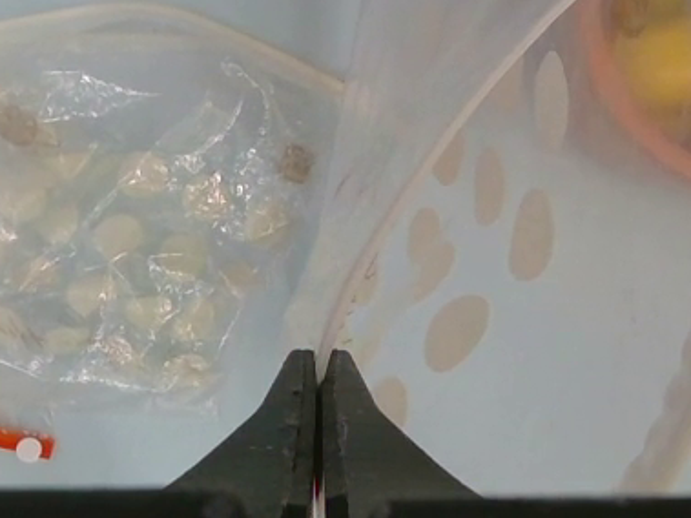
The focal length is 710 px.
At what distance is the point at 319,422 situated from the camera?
4.18 inches

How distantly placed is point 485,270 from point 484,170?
59mm

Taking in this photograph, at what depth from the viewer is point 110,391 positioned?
45.0 centimetres

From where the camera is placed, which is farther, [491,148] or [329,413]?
[491,148]

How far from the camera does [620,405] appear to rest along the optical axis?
1.381 feet

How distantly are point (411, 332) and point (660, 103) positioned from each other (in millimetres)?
190

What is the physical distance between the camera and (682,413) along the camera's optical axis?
0.420 m

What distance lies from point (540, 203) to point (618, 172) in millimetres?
47

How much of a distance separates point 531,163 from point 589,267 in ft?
0.228

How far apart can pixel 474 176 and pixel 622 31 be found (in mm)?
110

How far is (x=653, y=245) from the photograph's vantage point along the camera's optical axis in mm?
414

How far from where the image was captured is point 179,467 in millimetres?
456

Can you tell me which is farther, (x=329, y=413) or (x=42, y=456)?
(x=42, y=456)

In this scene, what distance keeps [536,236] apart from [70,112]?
0.293m

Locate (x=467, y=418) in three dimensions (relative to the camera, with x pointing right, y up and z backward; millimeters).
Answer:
(73, -95, -429)

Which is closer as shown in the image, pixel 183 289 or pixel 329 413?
pixel 329 413

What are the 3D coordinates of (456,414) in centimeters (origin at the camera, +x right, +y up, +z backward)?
(6.6, -9.3, -43.0)

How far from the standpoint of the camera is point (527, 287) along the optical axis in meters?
0.424

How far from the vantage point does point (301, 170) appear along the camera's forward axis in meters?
0.441

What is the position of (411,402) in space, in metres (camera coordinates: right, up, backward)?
(0.039, -0.086, -0.433)

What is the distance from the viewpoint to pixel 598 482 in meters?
0.425
